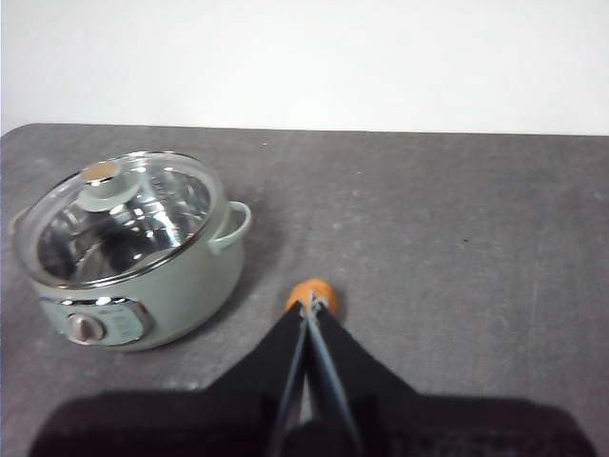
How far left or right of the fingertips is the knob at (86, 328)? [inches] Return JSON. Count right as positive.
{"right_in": -9.2}

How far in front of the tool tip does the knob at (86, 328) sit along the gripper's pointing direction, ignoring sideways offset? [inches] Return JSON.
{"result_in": 10.4}

